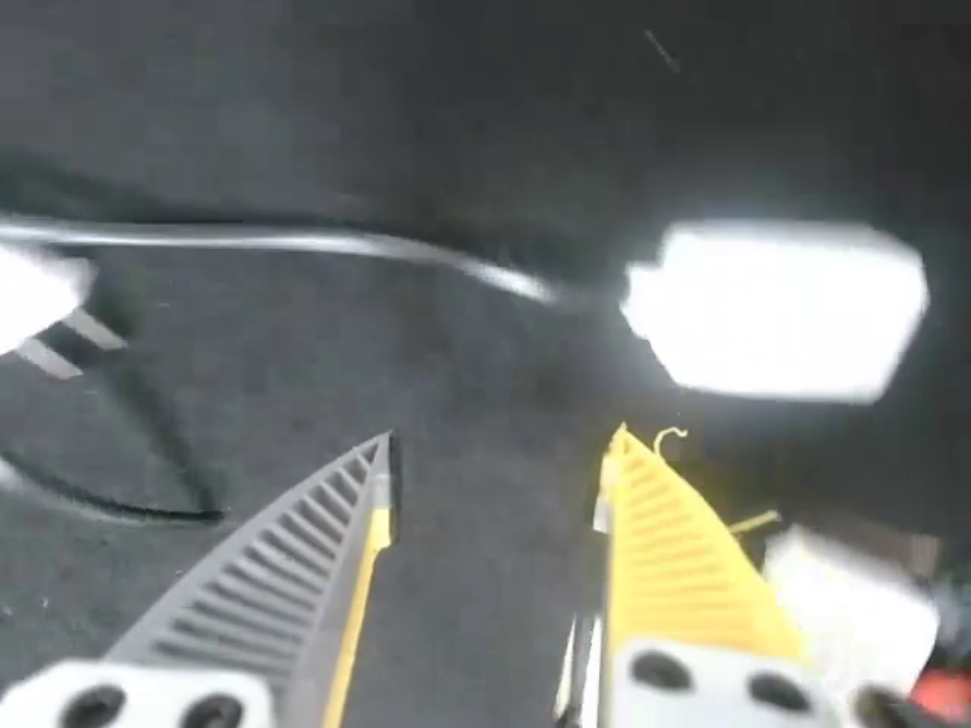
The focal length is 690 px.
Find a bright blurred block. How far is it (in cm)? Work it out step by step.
Location: (776, 310)
Opposite edges: (622, 304), (922, 316)
Size in the image = sqrt((922 - 622)^2 + (316 - 304)^2) = 300 px
True size ≈ 7.3 cm
Depth = focal length * true size / size in the image = 690 * 7.3 / 300 = 16.8 cm
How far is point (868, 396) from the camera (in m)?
0.176
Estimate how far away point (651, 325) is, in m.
0.162
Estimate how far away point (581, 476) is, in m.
0.181
